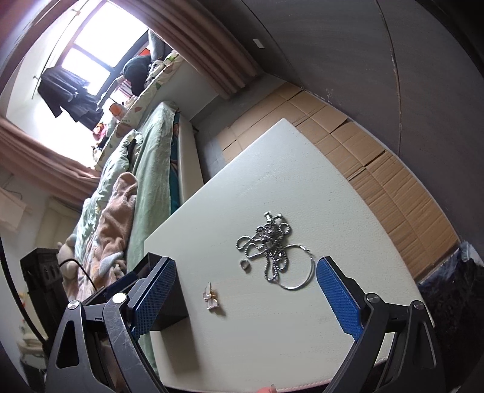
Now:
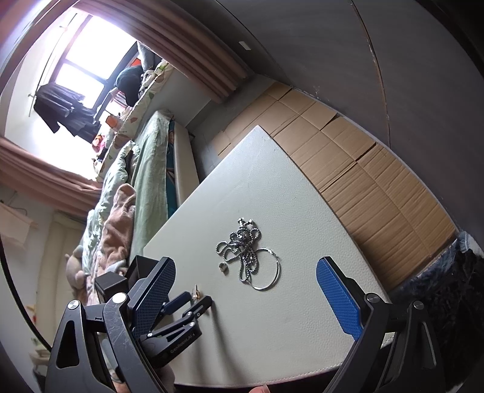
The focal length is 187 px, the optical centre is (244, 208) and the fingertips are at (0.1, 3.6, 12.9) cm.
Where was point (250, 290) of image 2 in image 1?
[277, 290]
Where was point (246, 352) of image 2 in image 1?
[267, 355]
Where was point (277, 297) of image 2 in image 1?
[310, 297]
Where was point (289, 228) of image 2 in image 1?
[324, 224]
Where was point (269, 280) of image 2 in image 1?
[302, 279]
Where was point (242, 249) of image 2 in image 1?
[270, 245]
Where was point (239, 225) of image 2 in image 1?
[266, 219]
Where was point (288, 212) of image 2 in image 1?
[323, 207]
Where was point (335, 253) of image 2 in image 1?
[375, 250]
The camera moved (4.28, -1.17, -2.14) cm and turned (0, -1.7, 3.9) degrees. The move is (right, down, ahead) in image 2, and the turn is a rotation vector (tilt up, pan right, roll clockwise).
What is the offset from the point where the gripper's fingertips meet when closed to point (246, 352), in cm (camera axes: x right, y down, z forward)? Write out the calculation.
Match in image 1: (267, 355)
Lens distortion: too large to triangulate
Depth ≈ 17.9 cm
Right of the camera ≈ 0.3 cm
Down from the camera ≈ 17.7 cm
Offset = (right, down, depth) - fingertips = (0.3, 17.7, 17.9) - (0.1, 3.6, 12.9) = (0.2, 14.1, 5.0) cm
Between the fingers? no
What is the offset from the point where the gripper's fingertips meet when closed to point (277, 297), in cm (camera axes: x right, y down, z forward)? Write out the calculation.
Match in image 1: (310, 297)
Lens distortion: too large to triangulate
Depth ≈ 18.8 cm
Right of the camera ≈ 3.7 cm
Down from the camera ≈ 9.9 cm
Offset = (right, down, depth) - fingertips = (3.7, 9.9, 18.8) - (0.1, 3.6, 12.9) = (3.6, 6.3, 5.9) cm
Between the fingers? no
